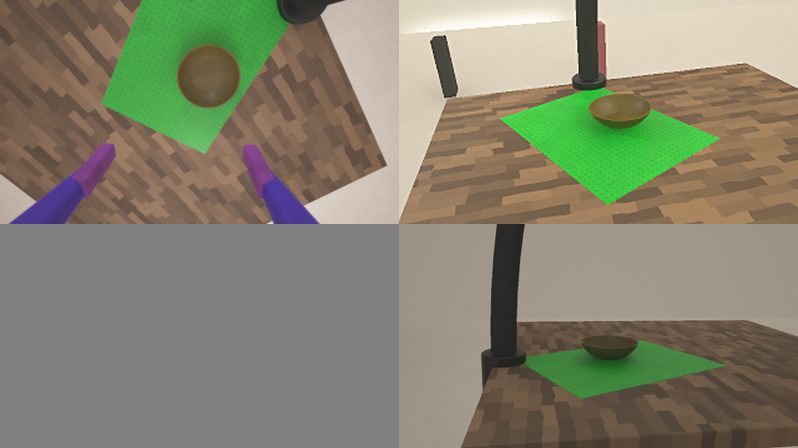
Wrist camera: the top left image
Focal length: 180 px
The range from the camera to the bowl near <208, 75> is 0.392 m.
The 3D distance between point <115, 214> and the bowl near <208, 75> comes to 0.477 m.
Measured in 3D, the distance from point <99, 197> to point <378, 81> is 1.488 m.
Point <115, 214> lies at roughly 0.532 m from the camera.
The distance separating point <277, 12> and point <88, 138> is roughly 0.502 m.
